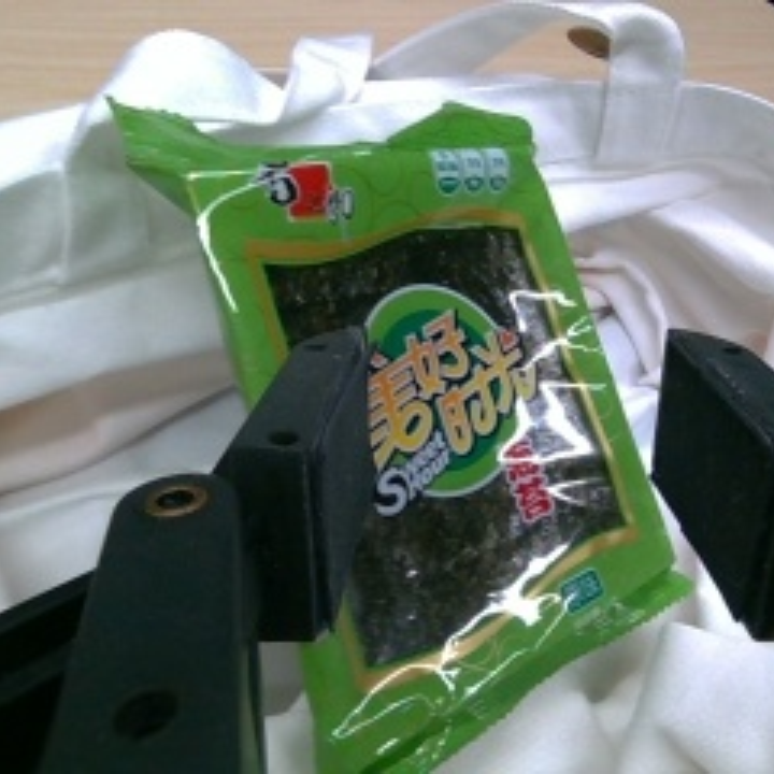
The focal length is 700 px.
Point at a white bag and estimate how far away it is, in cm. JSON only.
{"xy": [8, 362], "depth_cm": 14.8}
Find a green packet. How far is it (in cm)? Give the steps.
Position in the image: (391, 233)
Edge pixels: (337, 146), (514, 705)
Size in the image = √((514 - 337)² + (705 - 146)²) = 586 px
Actual size ≈ 12.9 cm
Distance = focal length · actual size / size in the image = 700 · 12.9 / 586 = 15.4 cm
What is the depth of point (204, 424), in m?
0.213
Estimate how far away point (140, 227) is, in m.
0.164
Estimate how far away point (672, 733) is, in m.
0.155
